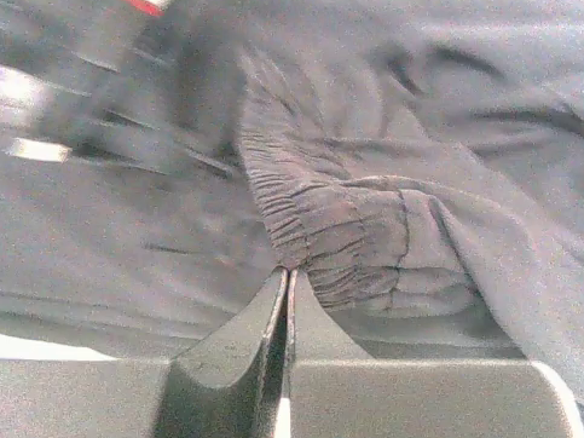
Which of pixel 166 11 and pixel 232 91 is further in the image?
pixel 232 91

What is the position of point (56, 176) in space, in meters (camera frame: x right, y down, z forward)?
(-0.158, -0.029, 0.323)

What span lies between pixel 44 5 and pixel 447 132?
205 mm

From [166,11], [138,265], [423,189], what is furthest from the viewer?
[138,265]

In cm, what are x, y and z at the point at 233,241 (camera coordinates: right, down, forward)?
(-3.6, 1.4, 29.6)

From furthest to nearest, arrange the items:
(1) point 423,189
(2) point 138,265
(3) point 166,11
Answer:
1. (2) point 138,265
2. (1) point 423,189
3. (3) point 166,11

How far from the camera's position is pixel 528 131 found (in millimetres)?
262

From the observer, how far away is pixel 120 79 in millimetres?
212

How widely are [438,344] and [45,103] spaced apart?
227mm

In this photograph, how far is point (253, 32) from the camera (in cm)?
28.4

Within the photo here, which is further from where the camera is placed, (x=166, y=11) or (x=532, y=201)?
(x=532, y=201)

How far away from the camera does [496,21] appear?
256 mm

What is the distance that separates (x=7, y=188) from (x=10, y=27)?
7.40 inches

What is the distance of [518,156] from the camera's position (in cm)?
26.8

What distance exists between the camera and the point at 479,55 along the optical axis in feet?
0.84

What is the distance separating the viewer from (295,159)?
10.49 inches

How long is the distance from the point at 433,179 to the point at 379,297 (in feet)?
0.24

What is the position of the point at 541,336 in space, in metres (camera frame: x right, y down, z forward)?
(0.130, 0.062, 0.240)

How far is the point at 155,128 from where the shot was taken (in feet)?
0.83

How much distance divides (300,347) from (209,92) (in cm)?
23.2

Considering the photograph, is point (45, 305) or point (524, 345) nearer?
point (524, 345)

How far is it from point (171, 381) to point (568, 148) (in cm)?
28.2

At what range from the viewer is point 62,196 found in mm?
324
